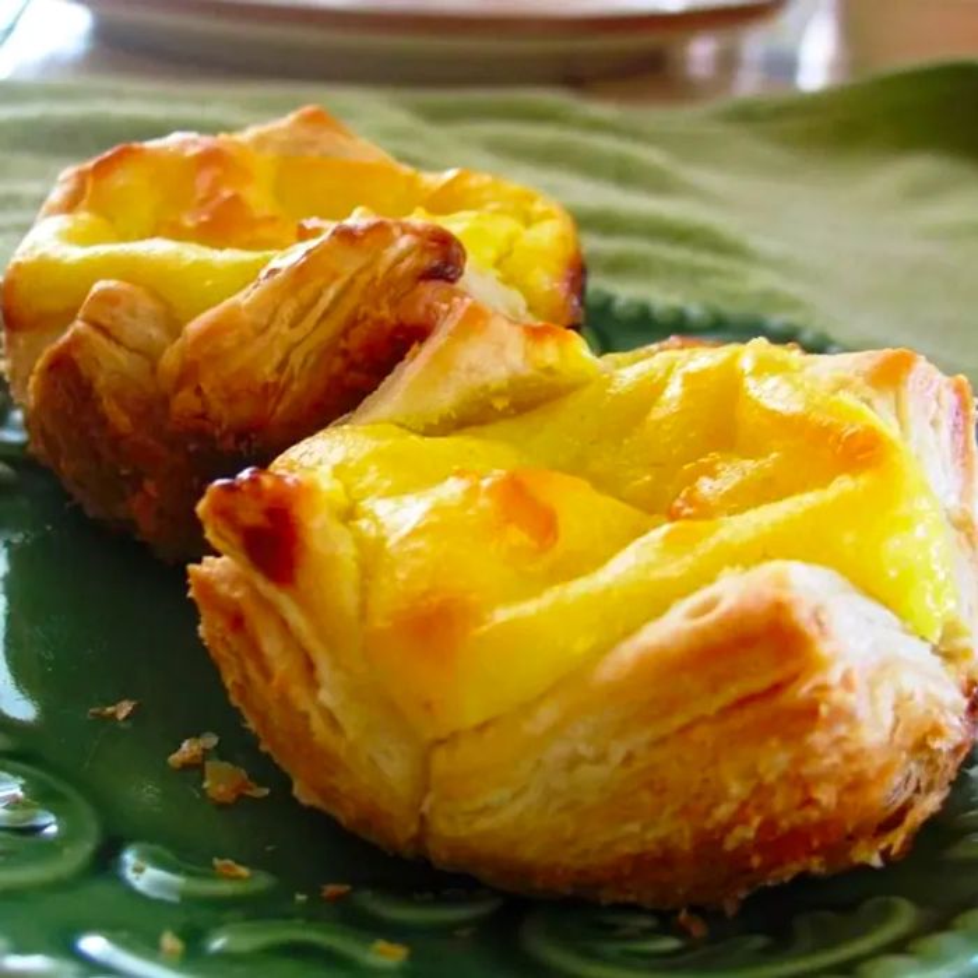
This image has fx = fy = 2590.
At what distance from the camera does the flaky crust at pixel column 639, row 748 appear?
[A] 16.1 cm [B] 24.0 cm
[B]
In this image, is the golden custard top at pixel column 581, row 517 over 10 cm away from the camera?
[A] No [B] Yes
[B]
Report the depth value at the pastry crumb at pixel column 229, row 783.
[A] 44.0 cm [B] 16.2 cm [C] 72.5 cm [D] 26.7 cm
[D]
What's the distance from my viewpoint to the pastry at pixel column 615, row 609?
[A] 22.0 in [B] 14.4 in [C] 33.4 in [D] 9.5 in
[D]
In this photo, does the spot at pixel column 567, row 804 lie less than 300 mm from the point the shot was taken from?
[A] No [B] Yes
[B]
